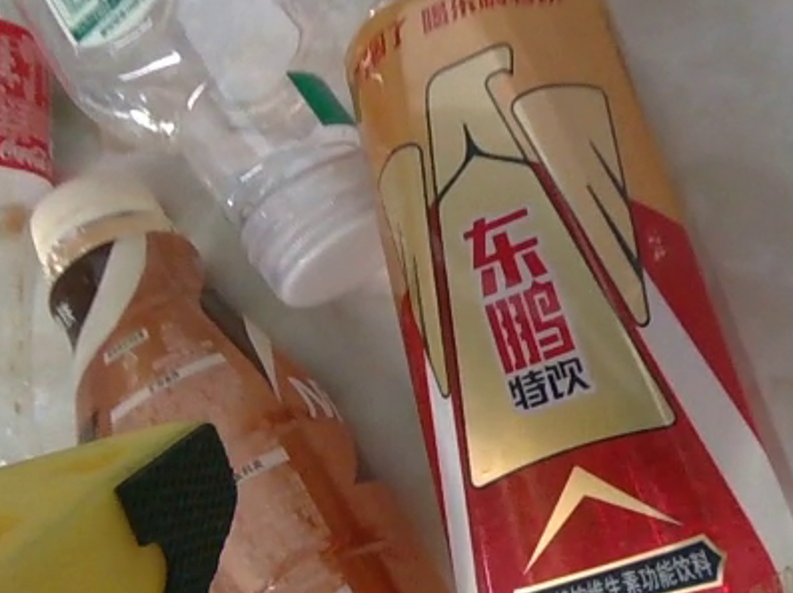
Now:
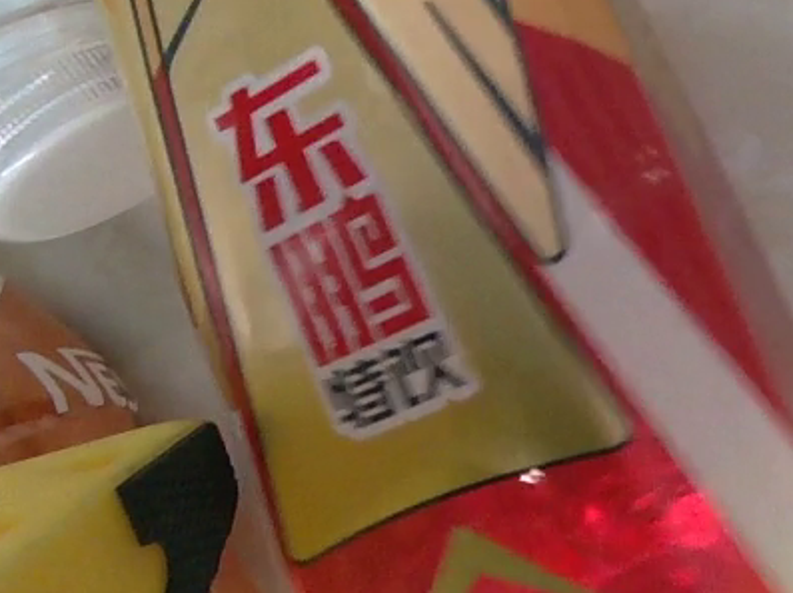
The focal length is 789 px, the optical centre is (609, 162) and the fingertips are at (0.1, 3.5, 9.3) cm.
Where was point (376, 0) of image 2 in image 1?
[562, 182]
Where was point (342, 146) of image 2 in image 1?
[535, 255]
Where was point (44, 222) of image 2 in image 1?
[309, 295]
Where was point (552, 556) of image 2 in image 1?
[627, 484]
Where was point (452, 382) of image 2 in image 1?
[582, 385]
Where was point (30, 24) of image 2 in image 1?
[323, 171]
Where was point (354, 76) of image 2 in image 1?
[547, 219]
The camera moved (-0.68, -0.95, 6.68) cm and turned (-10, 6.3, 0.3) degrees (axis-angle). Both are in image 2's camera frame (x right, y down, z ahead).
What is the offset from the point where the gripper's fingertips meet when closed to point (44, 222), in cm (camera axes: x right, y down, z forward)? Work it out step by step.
In image 1: (309, 295)
Lens distortion: small
Corrected for the turn = (309, 295) rotated by (10, -6.3, -0.3) degrees = (210, 161)
Disparity in x = 210 - 44 = 166 px
Pixels from centre = 210 - 609 = -399 px
Depth = (focal length × move right - pixels from centre × move ahead) / disparity = (789 × (-0.68) - (-399) × 6.68) / 166 = (-536.52 - (-2665.32)) / 166 = 2128.8 / 166 = 12.8 cm
Right of the camera = (x - centre x) × depth / focal length = (44 - 609) × 12.8 / 789 = -9.2 cm
Down from the camera = (y - centre y) × depth / focal length = (222 - 162) × 12.8 / 789 = 1.0 cm
From the fingertips = (right, down, depth) - fingertips = (-9.2, 1.0, 12.8) - (0.1, 3.5, 9.3) = (-9.3, -2.5, 3.5) cm
Is that point where the fingertips would close? no
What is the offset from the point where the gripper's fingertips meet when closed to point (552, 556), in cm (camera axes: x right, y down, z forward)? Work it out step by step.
In image 1: (627, 484)
Lens distortion: small
Corrected for the turn = (627, 484) rotated by (10, -6.3, -0.3) degrees = (542, 333)
Disparity in y = 333 - 556 = -223 px
Pixels from centre = 333 - 162 = 171 px
Depth = (focal length × move down - pixels from centre × move ahead) / disparity = (789 × (-0.95) - 171 × 6.68) / (-223) = (-749.55 - 1142.28) / (-223) = -1891.83 / (-223) = 8.5 cm
Right of the camera = (x - centre x) × depth / focal length = (552 - 609) × 8.5 / 789 = -0.6 cm
Down from the camera = (y - centre y) × depth / focal length = (556 - 162) × 8.5 / 789 = 4.2 cm
From the fingertips = (right, down, depth) - fingertips = (-0.6, 4.2, 8.5) - (0.1, 3.5, 9.3) = (-0.7, 0.7, -0.8) cm
Is that point where the fingertips would close? yes
